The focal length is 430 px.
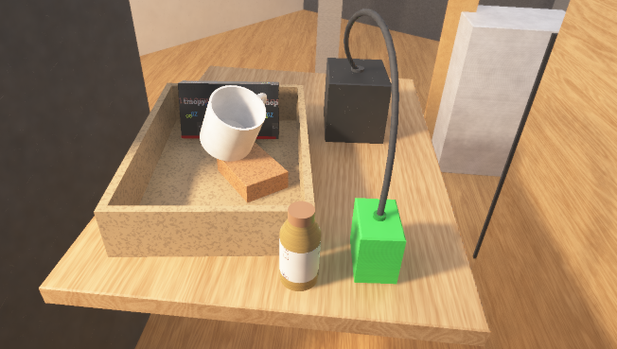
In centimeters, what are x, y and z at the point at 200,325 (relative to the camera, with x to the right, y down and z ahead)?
(-33.0, 45.9, 130.3)

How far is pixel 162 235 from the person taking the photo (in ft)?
1.72

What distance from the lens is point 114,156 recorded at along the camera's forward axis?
102.2cm

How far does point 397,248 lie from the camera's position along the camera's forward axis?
0.49 m

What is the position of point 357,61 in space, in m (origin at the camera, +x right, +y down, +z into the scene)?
(0.094, -0.221, 0.822)

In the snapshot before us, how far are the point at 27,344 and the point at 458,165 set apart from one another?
176.0 centimetres

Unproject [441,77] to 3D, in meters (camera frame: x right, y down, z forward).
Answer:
(0.620, -0.457, 1.987)

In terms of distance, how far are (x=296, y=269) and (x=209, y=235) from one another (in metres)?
0.12

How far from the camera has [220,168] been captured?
2.267ft

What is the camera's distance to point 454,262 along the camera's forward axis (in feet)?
1.83

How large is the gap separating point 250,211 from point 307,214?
8.4 cm

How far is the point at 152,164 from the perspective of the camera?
687 mm

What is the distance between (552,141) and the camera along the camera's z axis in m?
0.98

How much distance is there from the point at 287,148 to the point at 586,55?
64.6 cm

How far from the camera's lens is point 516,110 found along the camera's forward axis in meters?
1.82

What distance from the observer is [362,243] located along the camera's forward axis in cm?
48.4

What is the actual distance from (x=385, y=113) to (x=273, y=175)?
0.818 feet
